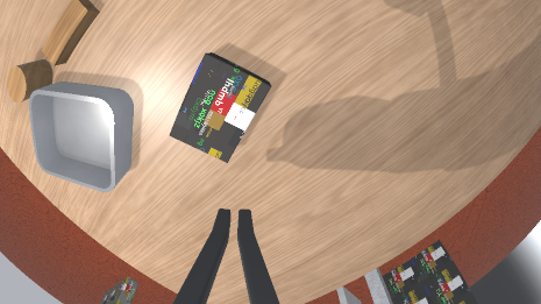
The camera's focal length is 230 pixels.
1. Checking alignment with the cylinder: does the arm go left or right?
left
2. What's the z-distance of the block at (70, 29) from the camera, in centimetres? Leave out the unit.
13.1
3. is the tray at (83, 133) more right than the gripper fingers
True or false?
False
4. Ignoring left-right and up-down, how far ahead of the fingers along the approach axis is the box at (219, 106), in centimetres? Leave out the unit.
4.6
5. Does the box at (219, 106) lie on the left-hand or right-hand side of the gripper?
left
6. For this image, determine the depth of the tray. In centimetres, please. Leave out the unit.
20.3
7. Say how far the tool tip is from the point at (297, 295). In centimetres, please. Leave out the unit.
27.6
8. How far must I push the gripper forward so the fingertips line up with the cylinder, in centimetres? Leave out the unit.
4.2
